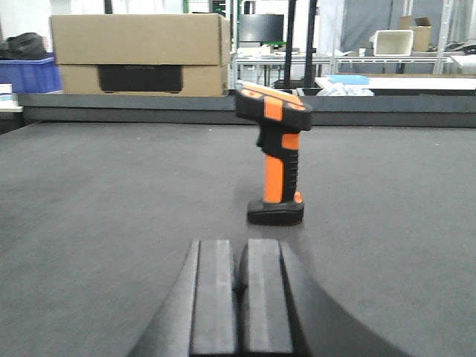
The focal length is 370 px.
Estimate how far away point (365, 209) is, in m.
0.54
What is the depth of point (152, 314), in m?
0.33
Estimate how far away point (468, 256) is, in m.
0.42
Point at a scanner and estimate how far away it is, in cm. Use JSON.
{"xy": [274, 159], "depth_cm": 47.0}
